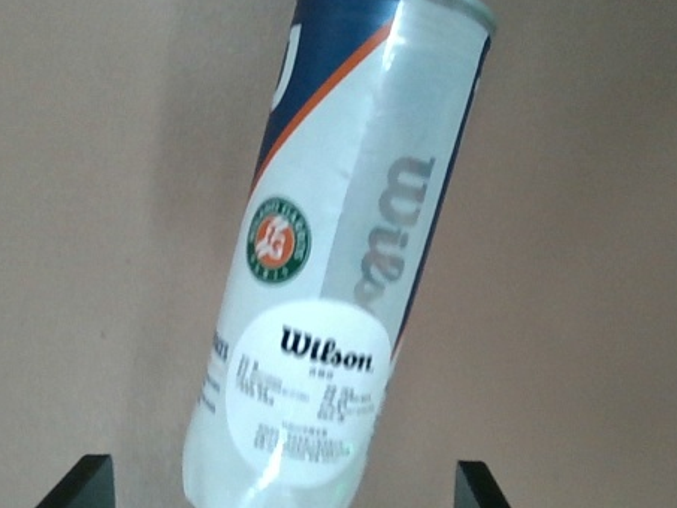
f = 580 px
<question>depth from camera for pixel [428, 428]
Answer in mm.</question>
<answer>Approximately 289 mm.</answer>
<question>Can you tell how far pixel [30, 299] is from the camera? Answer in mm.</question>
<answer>Approximately 252 mm.</answer>
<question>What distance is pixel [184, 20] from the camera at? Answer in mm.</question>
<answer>Approximately 243 mm.</answer>
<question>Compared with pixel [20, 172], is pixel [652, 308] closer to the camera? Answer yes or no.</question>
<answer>No.</answer>
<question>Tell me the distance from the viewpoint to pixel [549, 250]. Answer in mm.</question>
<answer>Approximately 282 mm.</answer>
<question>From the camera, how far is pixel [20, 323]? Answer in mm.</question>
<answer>Approximately 253 mm.</answer>
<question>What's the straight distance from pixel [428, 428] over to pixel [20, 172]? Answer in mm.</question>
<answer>Approximately 223 mm.</answer>
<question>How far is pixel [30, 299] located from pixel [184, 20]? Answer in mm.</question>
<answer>Approximately 139 mm.</answer>
